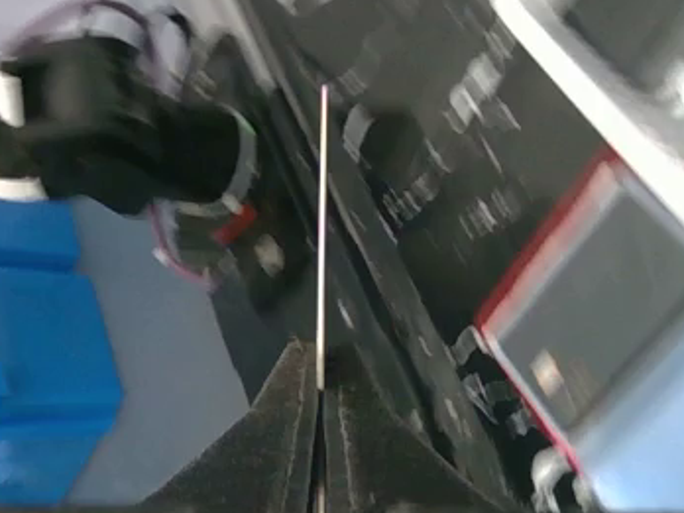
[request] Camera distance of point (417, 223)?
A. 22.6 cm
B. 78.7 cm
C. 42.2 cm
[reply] C
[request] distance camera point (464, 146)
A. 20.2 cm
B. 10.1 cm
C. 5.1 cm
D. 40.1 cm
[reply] D
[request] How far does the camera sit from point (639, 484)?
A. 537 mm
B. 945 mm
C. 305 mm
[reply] C
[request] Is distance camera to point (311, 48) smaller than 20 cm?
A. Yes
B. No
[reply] B
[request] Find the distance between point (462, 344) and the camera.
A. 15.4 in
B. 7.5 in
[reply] A
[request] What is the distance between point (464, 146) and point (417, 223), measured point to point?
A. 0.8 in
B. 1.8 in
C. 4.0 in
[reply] B
